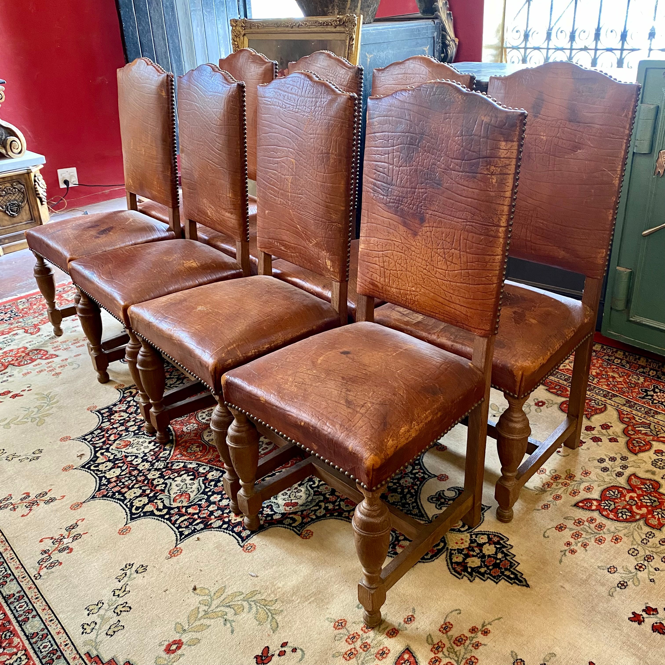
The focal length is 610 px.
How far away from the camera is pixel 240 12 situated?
4.24m

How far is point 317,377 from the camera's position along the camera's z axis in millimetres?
1299

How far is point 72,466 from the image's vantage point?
186 cm

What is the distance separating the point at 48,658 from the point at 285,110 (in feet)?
4.64

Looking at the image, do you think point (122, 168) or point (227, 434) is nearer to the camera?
point (227, 434)

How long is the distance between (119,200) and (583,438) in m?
3.78

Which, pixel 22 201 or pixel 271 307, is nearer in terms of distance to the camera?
pixel 271 307

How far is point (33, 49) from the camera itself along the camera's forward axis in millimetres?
3949

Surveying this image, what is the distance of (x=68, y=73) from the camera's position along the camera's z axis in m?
4.12

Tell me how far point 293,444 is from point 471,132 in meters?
0.92

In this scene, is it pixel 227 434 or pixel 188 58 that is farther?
pixel 188 58

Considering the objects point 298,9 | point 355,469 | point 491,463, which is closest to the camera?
point 355,469

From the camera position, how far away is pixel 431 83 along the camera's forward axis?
127 cm

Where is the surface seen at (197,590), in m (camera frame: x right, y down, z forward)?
(-0.31, 0.60, 1.41)

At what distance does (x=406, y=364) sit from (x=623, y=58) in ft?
7.59

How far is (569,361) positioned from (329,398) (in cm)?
139

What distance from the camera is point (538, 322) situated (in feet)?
5.01

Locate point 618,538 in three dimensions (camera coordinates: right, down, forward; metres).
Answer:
(0.71, 0.51, 1.50)

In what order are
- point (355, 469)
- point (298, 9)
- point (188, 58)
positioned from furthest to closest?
point (188, 58), point (298, 9), point (355, 469)

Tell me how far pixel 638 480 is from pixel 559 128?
98 cm

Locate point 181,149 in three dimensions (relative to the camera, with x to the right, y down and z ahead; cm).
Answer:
(-52, -63, 210)

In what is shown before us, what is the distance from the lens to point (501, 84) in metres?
1.62

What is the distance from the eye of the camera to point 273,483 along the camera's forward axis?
157 cm
